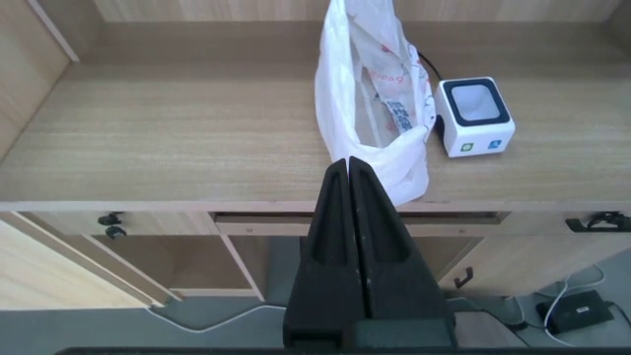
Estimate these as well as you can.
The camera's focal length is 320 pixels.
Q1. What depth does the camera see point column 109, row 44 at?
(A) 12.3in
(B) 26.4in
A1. B

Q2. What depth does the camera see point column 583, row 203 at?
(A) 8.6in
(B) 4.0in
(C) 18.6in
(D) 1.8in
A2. C

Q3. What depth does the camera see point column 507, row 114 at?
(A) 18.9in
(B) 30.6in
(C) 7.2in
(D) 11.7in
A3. A

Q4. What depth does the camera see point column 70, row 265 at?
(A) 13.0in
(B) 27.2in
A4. B

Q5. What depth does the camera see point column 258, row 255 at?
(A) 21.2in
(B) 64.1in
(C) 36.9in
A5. C

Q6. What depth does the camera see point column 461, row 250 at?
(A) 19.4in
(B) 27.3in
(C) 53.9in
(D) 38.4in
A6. B

